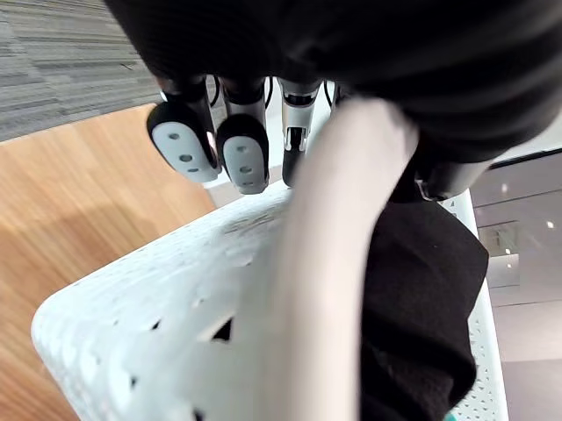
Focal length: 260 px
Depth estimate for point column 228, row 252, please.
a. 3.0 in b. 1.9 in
a.
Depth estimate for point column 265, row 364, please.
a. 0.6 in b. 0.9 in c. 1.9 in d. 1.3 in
c.
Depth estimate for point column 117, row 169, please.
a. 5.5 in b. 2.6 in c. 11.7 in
c.
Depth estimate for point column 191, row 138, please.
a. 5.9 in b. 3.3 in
b.
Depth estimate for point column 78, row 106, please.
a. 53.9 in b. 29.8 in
b.
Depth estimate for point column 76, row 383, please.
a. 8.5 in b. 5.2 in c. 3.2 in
c.
